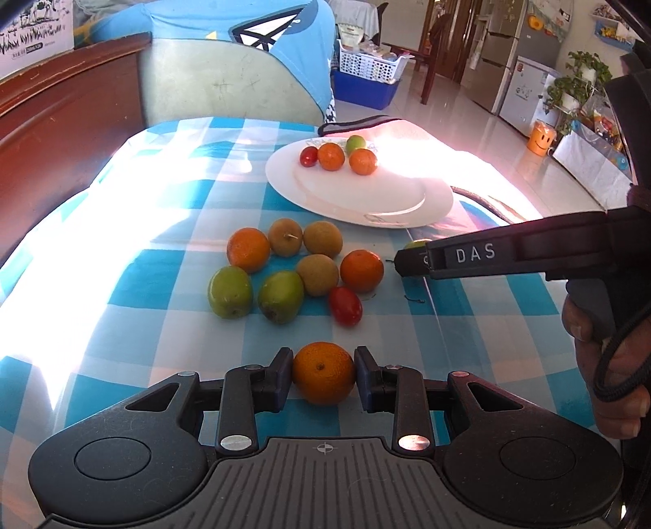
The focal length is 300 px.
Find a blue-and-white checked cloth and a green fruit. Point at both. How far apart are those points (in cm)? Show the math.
Blue-and-white checked cloth: at (107, 311), depth: about 17.8 cm
Green fruit: at (229, 287), depth: about 17.8 cm
Difference across the image: about 10.2 cm
Depth difference = 17.8 - 17.8 = 0.0 cm
Distance = sqrt(difference across the image^2 + depth difference^2) = sqrt(10.2^2 + 0.0^2) = 10.2 cm
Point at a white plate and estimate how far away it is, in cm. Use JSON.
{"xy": [405, 193], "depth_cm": 31.3}
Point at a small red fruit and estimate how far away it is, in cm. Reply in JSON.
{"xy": [308, 158], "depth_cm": 32.0}
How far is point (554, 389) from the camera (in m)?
0.180
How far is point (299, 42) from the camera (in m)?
0.350
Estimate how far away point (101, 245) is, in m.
0.220
